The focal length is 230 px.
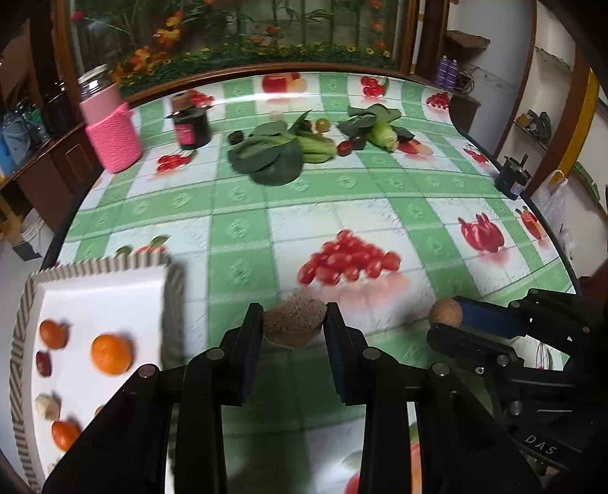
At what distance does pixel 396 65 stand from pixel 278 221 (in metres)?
1.396

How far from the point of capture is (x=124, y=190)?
0.266m

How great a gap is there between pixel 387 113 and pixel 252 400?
428mm

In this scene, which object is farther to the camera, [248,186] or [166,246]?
[248,186]

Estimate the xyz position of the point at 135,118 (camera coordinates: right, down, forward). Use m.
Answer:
(-0.344, -0.285, 0.367)

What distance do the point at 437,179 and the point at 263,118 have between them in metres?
0.314

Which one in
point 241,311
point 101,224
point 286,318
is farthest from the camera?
point 101,224

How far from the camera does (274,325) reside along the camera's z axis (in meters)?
0.109

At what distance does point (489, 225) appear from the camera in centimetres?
23.3

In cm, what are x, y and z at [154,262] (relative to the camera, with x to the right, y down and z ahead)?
(-10.9, 1.0, 16.2)

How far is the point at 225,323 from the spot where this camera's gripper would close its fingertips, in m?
0.065

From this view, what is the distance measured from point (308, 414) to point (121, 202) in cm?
32.3

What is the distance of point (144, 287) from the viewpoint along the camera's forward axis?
174 mm

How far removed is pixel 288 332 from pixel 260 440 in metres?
0.088

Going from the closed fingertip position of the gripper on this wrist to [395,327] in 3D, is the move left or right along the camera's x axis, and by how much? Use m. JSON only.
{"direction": "right", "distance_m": 0.080}

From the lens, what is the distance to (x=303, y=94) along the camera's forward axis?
0.400 meters

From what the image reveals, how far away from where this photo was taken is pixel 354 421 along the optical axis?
0.122 meters

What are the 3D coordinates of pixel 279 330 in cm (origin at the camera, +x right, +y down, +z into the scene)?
(-0.6, 3.9, 10.8)

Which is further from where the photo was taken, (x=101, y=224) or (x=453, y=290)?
(x=101, y=224)

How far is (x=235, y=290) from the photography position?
0.599 feet

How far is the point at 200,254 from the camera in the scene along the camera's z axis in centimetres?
20.3

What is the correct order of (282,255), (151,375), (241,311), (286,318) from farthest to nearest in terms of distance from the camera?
1. (282,255)
2. (241,311)
3. (286,318)
4. (151,375)

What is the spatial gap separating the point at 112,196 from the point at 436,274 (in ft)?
1.371

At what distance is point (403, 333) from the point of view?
160 mm

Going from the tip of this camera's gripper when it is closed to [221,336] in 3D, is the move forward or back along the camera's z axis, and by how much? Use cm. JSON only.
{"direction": "forward", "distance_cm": 2.9}

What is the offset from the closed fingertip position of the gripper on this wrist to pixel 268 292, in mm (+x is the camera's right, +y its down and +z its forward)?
(-19, -1, 52)
